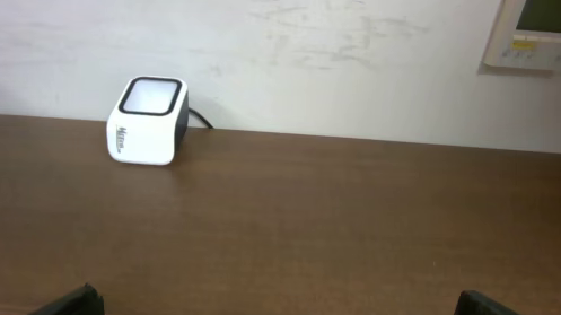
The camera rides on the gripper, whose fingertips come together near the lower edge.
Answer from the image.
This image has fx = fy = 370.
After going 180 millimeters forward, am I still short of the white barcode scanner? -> yes
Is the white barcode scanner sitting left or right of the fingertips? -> left
